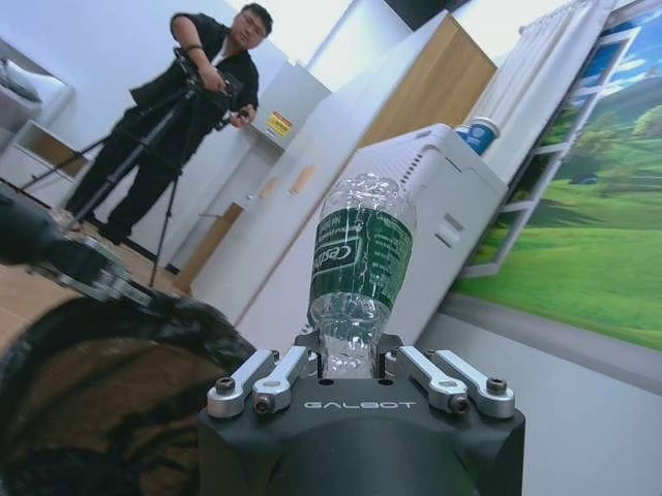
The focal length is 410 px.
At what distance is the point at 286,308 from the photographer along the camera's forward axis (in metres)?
1.184

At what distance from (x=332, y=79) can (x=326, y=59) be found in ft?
0.582

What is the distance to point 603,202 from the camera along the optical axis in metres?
1.110

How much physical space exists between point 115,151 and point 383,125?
1431mm

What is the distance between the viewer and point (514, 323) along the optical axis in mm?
1110

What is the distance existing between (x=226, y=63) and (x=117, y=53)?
1421 millimetres

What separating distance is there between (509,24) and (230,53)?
4.875 ft

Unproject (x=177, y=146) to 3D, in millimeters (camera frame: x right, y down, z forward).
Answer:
(-819, -585, 2223)

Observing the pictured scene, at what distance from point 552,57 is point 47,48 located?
10.823 ft

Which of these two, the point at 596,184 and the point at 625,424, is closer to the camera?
the point at 625,424

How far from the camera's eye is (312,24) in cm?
352.6

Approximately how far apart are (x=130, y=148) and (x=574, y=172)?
79.32 inches

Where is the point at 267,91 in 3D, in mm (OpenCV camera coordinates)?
(-493, -1350, 3384)

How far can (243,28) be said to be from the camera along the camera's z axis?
2125 mm

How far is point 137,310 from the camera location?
36.4 centimetres

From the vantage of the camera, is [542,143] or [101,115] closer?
[542,143]

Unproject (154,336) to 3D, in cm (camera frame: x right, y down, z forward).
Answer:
(-16.0, 7.9, 37.7)

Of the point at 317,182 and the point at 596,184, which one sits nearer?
the point at 596,184

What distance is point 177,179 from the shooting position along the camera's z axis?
2.272 meters

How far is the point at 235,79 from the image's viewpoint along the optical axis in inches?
88.54

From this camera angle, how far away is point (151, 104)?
2.162 m

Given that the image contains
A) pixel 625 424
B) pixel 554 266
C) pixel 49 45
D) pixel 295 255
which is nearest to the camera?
pixel 625 424

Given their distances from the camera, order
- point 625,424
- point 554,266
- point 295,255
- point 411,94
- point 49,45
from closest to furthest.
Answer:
point 625,424 → point 554,266 → point 295,255 → point 411,94 → point 49,45
